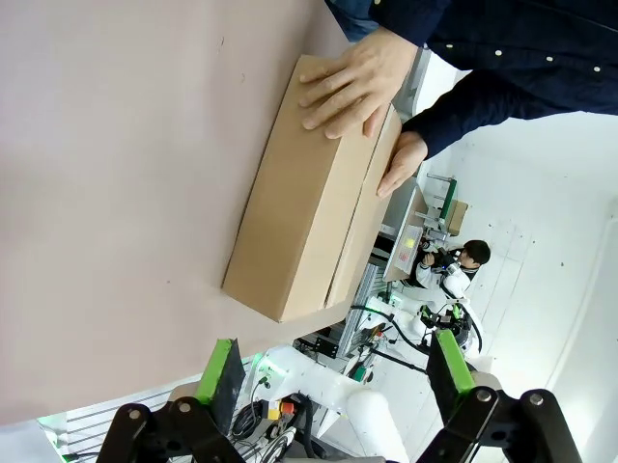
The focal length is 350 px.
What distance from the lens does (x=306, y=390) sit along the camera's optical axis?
0.926m

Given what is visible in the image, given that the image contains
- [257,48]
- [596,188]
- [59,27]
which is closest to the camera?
[59,27]

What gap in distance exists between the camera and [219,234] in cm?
43.8

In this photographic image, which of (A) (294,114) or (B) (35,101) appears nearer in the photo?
(B) (35,101)

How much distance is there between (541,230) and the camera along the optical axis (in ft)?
8.609

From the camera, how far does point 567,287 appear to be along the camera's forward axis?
8.078 feet

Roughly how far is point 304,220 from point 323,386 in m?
0.657

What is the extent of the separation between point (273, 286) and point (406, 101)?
110.9 cm

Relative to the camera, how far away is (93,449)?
47.5cm

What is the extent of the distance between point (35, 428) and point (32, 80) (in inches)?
17.26

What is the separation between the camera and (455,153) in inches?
119.53

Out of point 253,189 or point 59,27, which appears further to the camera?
point 253,189

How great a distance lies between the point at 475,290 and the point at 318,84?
114.20 inches

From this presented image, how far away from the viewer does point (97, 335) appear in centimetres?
30.7

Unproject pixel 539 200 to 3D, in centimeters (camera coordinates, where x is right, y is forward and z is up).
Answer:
(205.3, 264.7, 32.7)

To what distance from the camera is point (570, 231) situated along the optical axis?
2492 millimetres

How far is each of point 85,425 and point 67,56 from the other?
1.864ft

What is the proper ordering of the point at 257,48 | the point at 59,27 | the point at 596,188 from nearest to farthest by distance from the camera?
1. the point at 59,27
2. the point at 257,48
3. the point at 596,188

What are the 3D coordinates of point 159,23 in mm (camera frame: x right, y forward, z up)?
(-134, 254, 192)

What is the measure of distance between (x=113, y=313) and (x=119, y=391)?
0.111 meters

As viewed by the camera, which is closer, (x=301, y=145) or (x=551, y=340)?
(x=301, y=145)

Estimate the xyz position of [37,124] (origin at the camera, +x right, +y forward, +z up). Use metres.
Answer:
(-0.203, 0.196, 0.084)

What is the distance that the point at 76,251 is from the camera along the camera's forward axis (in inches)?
10.41
